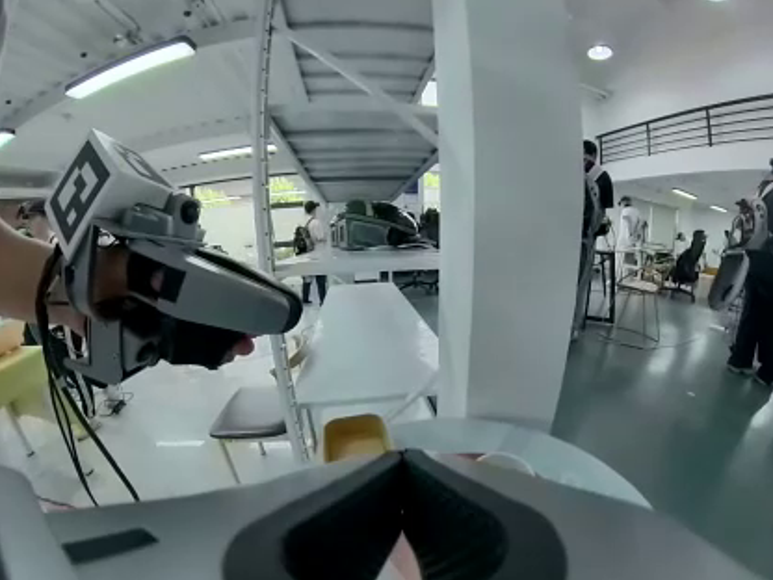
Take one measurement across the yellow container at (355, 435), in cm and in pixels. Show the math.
Real size: about 12.8 cm
Opposite edges: (320, 442), (387, 433)
Apparent size = sqrt((387 - 320)^2 + (442 - 433)^2) = 68 px
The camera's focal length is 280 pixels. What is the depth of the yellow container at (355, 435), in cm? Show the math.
Depth = focal length * real size / apparent size = 280 * 12.8 / 68 = 52.7 cm
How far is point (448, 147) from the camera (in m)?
0.57
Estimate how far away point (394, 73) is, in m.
1.09
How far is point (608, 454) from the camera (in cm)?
103.9
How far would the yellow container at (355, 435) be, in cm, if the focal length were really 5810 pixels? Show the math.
Depth = focal length * real size / apparent size = 5810 * 12.8 / 68 = 1093.6 cm
